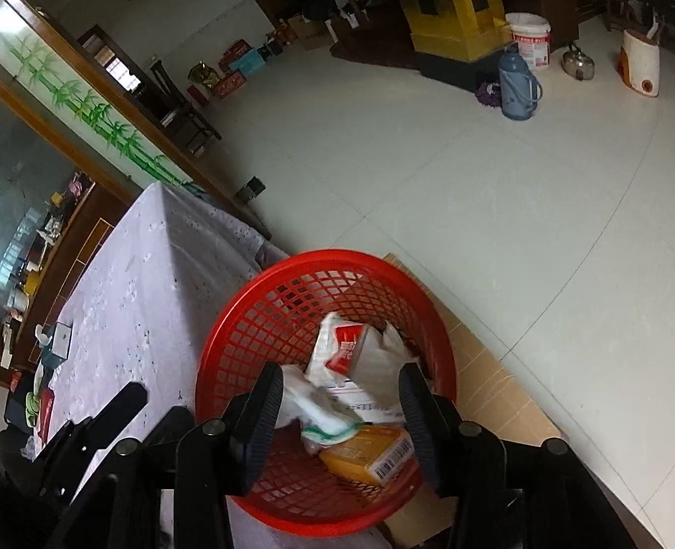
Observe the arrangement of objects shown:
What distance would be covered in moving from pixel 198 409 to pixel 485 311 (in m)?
0.910

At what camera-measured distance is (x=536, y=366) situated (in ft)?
2.467

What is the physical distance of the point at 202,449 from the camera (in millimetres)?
64

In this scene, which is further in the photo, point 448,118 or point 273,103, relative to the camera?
point 273,103

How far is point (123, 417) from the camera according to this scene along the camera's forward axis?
0.467ft

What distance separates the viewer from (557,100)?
113.2 cm

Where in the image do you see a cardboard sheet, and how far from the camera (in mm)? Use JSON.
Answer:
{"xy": [488, 385], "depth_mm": 292}

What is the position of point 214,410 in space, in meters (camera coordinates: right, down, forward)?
(-0.105, 0.114, 0.227)

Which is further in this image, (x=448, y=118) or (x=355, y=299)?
(x=448, y=118)

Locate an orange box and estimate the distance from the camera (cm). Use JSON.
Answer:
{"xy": [370, 453], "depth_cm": 20.1}

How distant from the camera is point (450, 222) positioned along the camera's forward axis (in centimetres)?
110.7

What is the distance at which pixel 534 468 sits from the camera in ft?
0.195

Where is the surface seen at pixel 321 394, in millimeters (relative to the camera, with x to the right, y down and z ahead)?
(-14, 101, 243)

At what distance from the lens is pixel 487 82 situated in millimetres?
1316

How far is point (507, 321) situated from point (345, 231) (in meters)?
0.756

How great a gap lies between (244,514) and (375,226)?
116.2 cm

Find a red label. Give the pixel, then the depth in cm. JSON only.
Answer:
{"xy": [345, 347], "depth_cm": 24.6}

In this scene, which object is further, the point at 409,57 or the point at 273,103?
the point at 273,103

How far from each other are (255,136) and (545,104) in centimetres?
202.9

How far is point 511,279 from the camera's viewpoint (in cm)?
90.7
